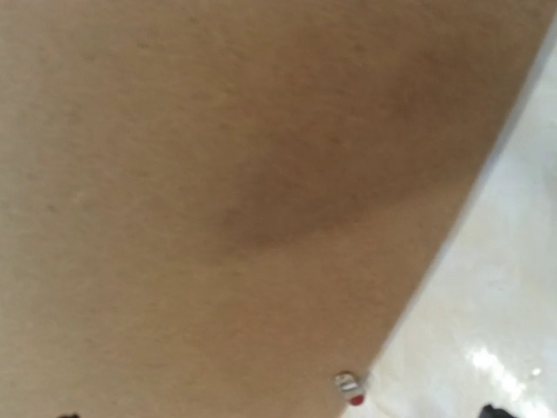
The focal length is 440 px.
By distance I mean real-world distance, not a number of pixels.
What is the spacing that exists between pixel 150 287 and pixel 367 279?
7.6 cm

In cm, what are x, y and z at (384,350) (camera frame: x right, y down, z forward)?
(4.6, 5.9, 17.8)

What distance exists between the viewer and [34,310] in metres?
0.127

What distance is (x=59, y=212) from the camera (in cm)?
11.4

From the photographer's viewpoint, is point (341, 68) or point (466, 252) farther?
point (466, 252)

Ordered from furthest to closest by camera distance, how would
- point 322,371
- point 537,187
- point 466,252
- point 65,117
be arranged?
point 322,371 > point 466,252 > point 537,187 > point 65,117

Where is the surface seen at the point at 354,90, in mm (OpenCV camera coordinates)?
(22, -33, 119)

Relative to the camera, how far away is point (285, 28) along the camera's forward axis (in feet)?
0.345

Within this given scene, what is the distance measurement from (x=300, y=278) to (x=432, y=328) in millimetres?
57

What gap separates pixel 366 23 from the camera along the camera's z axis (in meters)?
0.110

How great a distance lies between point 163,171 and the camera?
116mm

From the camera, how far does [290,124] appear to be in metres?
0.119

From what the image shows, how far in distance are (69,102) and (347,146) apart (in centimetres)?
7.6

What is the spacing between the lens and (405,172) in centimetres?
13.8

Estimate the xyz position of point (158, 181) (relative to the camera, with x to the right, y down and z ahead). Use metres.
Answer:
(-0.031, -0.007, 0.117)

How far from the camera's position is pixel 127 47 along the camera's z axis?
0.321 feet

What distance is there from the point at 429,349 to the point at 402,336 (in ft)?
0.047

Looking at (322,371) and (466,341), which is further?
(322,371)

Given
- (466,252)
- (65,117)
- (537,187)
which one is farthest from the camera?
(466,252)

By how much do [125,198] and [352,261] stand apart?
0.256 ft

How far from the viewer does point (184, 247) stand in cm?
13.0

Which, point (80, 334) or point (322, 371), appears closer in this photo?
point (80, 334)

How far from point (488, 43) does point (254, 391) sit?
0.507ft
